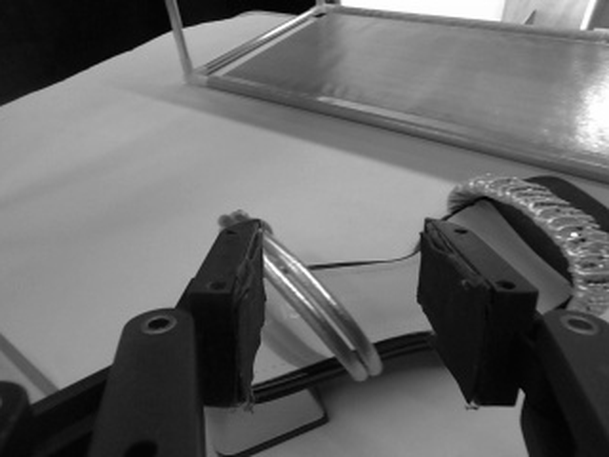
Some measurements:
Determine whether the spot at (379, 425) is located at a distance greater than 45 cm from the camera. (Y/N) N
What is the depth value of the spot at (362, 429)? Its depth is about 17.9 cm.
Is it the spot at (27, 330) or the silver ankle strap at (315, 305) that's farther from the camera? It would be the spot at (27, 330).
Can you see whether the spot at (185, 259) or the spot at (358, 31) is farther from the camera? The spot at (358, 31).
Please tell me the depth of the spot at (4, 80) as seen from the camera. It's about 107.9 cm away.
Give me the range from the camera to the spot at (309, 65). 44.7 cm from the camera.
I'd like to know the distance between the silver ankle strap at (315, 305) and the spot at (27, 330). About 19.1 cm.
